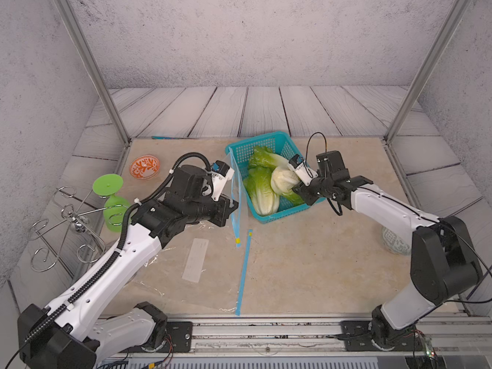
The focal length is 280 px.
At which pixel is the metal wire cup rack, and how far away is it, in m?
(75, 215), 0.647 m
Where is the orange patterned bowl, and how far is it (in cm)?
(143, 167), 110.0 cm
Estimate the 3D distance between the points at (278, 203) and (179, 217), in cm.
49.7
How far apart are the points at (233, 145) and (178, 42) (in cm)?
41.1
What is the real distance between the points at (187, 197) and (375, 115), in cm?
95.9
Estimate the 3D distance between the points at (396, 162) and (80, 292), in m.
1.213
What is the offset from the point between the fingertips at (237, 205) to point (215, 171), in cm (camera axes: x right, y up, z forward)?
-5.2, 9.5, -8.3
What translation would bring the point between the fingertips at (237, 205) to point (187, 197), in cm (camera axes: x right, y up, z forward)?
-10.2, 4.4, -16.8
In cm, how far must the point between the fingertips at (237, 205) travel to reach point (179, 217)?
22.7
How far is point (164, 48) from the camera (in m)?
0.969
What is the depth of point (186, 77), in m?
1.053
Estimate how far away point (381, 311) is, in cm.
65.0
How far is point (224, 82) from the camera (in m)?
1.067
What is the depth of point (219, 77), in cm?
105.5
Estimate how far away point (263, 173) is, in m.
0.983
